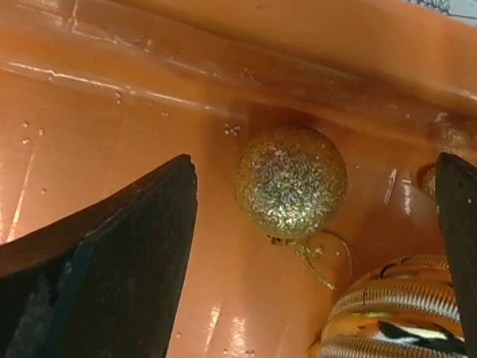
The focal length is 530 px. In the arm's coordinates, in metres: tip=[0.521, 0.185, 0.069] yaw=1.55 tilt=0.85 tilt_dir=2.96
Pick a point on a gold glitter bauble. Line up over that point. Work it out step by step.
Gold glitter bauble: at (289, 181)
Going straight down, the gripper lands at: (304, 162)
Gap right in the picture ≈ -0.005 m
Gap up in the picture ≈ -0.006 m
Picture right, in the arm's axes = (cos(yaw), sin(yaw)) = (cos(1.55), sin(1.55)) = (0.021, 1.000)
Picture up, in the arm's axes = (-sin(yaw), cos(yaw)) = (-1.000, 0.021)
Move = gap right × picture right + gap up × picture up = -0.005 × (0.021, 1.000) + (-0.006) × (-1.000, 0.021) = (0.006, -0.005) m
Goal = tip + move = (0.521, 0.185) + (0.006, -0.005) = (0.527, 0.180) m
Length of the move = √(0.006² + (-0.005)²) = 0.008 m
Lined up to begin with (within 0.02 m)? 0.008 < 0.02, so yes
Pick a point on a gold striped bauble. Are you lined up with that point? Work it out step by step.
Gold striped bauble: at (402, 341)
Going straight down, the gripper lands at: (304, 162)
Gap right in the picture ≈ 0.025 m
Gap up in the picture ≈ -0.051 m
Picture right, in the arm's axes = (cos(yaw), sin(yaw)) = (cos(1.55), sin(1.55)) = (0.021, 1.000)
Picture up, in the arm's axes = (-sin(yaw), cos(yaw)) = (-1.000, 0.021)
Move = gap right × picture right + gap up × picture up = 0.025 × (0.021, 1.000) + (-0.051) × (-1.000, 0.021) = (0.052, 0.024) m
Goal = tip + move = (0.521, 0.185) + (0.052, 0.024) = (0.573, 0.209) m
Length of the move = √(0.052² + 0.024²) = 0.057 m
Lined up (within 0.02 m)? 0.057 ≥ 0.02, so no
